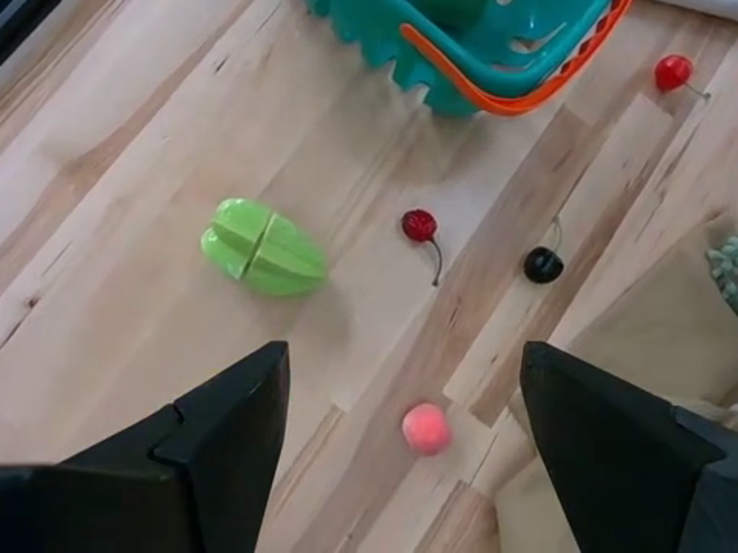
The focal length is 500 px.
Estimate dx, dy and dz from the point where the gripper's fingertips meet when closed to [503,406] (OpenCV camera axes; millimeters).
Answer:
(84, 71, 238)

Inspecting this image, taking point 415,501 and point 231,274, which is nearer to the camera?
point 231,274

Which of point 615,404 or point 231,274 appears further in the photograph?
point 231,274

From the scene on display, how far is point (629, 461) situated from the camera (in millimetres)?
71

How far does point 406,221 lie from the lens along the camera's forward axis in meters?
0.342

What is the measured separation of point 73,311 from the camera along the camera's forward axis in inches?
12.45

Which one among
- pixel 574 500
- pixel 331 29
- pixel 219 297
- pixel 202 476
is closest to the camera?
pixel 202 476

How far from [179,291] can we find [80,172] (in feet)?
0.331

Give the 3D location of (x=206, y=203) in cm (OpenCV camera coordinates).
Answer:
(-10.9, -4.9, 33.5)

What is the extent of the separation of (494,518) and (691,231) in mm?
262

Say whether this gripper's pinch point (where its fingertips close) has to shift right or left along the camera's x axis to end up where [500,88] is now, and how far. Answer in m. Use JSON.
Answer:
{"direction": "right", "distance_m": 0.062}

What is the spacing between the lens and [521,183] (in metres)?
0.366

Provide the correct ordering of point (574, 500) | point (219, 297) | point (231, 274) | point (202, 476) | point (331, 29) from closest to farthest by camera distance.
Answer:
point (202, 476) < point (574, 500) < point (231, 274) < point (219, 297) < point (331, 29)

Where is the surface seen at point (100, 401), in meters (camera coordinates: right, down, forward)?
(-0.170, 0.079, 0.313)

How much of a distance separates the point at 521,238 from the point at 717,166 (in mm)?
177

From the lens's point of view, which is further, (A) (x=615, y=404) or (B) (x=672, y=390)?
(B) (x=672, y=390)

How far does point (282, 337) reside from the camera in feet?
1.090

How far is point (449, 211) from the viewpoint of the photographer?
35.7 cm

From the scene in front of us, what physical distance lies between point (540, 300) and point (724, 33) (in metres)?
0.277

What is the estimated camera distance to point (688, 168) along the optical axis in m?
0.386

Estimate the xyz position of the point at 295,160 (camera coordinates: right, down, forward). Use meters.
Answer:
(-0.050, -0.080, 0.346)

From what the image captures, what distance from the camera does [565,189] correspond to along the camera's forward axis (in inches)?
14.59

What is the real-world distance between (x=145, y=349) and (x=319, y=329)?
11.2cm

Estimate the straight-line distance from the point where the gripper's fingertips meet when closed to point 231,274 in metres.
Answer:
0.217

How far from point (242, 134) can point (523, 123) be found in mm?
205

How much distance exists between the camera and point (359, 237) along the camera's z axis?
34.6cm

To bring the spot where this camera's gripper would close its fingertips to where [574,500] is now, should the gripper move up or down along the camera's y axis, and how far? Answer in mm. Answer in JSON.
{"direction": "down", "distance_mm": 19}
